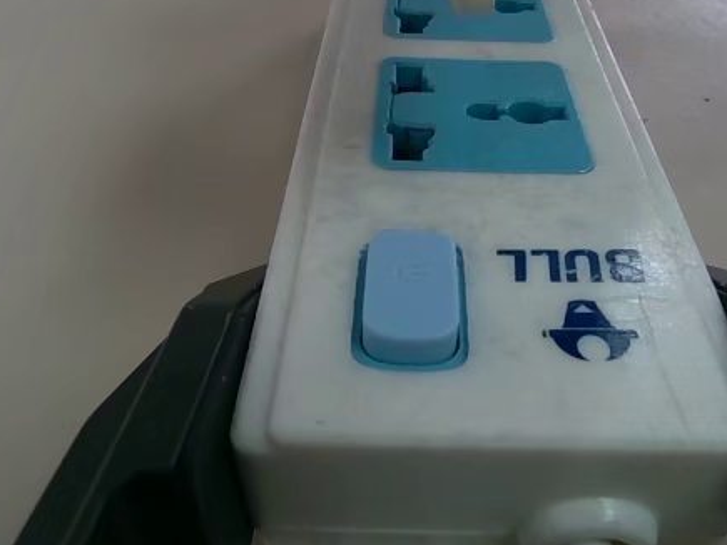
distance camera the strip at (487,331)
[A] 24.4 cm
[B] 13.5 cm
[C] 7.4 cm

C

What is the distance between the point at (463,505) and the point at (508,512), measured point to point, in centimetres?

0.5 cm.

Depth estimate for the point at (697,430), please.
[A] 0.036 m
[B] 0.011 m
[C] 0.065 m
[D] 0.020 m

C

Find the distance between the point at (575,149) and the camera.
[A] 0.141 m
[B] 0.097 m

B

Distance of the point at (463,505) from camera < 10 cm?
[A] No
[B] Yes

B

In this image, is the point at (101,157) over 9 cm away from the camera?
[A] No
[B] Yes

B

